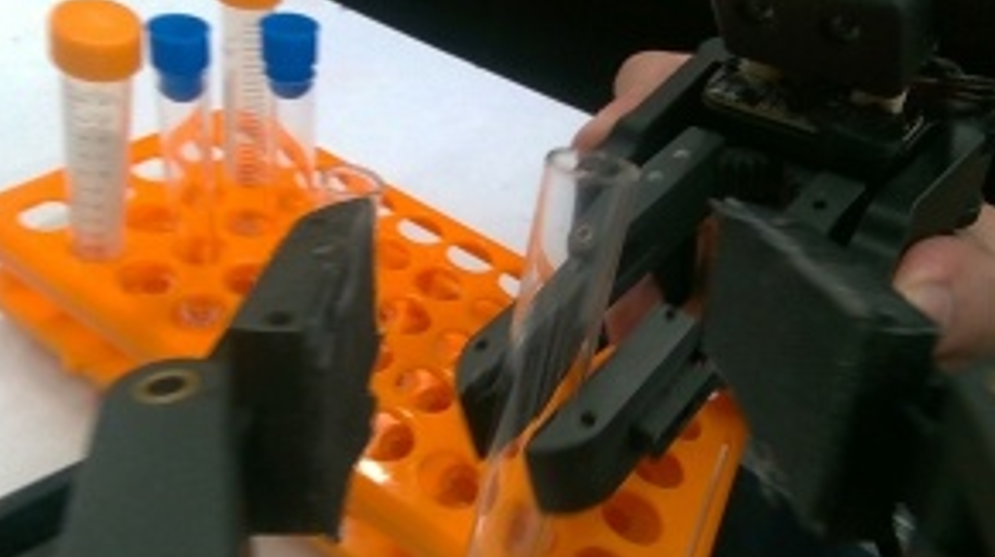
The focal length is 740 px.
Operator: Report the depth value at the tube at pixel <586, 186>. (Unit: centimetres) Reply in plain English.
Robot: Measured from the camera, the tube at pixel <586, 186> is 11.5 cm away.
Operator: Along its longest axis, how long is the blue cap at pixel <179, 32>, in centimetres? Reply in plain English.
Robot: The true length of the blue cap at pixel <179, 32>, not its pixel size, is 2.1 cm.
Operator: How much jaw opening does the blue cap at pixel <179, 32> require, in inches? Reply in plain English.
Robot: Edge to edge, the blue cap at pixel <179, 32> spans 0.5 in.
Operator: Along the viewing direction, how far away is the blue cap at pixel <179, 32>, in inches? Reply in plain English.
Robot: The estimated depth of the blue cap at pixel <179, 32> from the camera is 7.5 in.
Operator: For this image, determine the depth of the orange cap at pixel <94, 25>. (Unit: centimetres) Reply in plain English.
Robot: The range from the camera to the orange cap at pixel <94, 25> is 17.5 cm.
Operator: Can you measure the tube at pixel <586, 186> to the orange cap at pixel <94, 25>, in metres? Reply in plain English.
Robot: The orange cap at pixel <94, 25> lies at a distance from the tube at pixel <586, 186> of about 0.130 m.
